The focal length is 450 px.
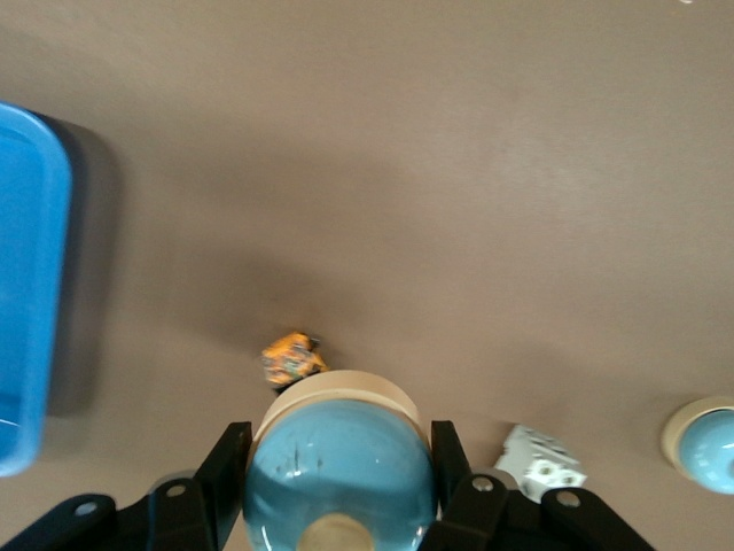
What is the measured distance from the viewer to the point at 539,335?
0.31 metres

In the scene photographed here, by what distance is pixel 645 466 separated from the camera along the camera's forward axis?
13.23 inches

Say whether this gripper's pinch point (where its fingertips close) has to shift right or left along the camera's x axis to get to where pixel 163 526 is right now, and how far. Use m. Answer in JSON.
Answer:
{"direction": "left", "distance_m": 0.033}

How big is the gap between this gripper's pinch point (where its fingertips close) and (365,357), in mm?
157

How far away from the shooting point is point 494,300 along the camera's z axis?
0.31 meters

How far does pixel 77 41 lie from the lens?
0.27 meters

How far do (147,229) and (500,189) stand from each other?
23.9cm

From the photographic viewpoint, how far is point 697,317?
30.5cm

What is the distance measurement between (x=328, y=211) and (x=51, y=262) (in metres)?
0.18

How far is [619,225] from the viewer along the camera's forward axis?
0.29 m

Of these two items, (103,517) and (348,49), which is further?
(348,49)

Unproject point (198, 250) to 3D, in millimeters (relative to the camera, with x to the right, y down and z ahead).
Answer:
(-118, -18, 305)

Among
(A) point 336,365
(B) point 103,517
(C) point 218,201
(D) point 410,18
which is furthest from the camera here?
(A) point 336,365

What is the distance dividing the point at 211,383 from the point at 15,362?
148mm

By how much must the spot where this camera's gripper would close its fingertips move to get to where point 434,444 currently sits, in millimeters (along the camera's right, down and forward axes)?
(31, -7, -24)

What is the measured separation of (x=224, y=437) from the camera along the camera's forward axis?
0.464ft

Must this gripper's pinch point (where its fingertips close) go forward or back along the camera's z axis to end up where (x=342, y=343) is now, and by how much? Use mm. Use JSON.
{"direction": "forward", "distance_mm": 155}

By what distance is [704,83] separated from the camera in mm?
268

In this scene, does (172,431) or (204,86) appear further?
(172,431)

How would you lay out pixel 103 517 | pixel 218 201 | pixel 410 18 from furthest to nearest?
pixel 218 201
pixel 410 18
pixel 103 517

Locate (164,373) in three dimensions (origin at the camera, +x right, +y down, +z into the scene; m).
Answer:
(-0.153, 0.072, 0.330)

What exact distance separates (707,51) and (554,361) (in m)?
0.21

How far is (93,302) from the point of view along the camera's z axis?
318 mm

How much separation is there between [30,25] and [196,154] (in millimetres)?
123

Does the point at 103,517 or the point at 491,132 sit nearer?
the point at 103,517

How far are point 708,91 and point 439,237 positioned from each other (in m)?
0.18

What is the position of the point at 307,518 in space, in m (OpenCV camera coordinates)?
(-0.017, 0.066, 0.121)
